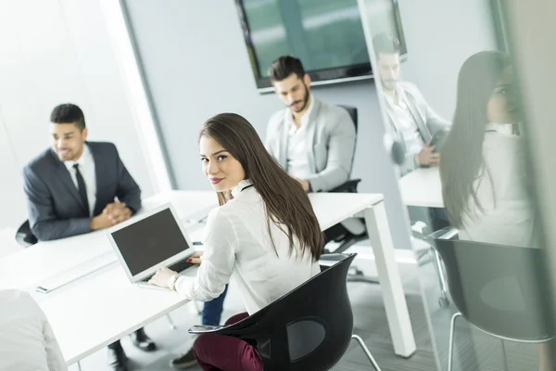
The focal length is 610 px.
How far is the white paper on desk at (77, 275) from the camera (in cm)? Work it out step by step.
Endpoints: (36, 290), (116, 254)
Actual size: about 37.8 cm
Apparent size = sqrt((116 - 36)^2 + (290 - 254)^2) = 88 px
Depth = focal length * actual size / apparent size = 610 * 37.8 / 88 = 262.0 cm
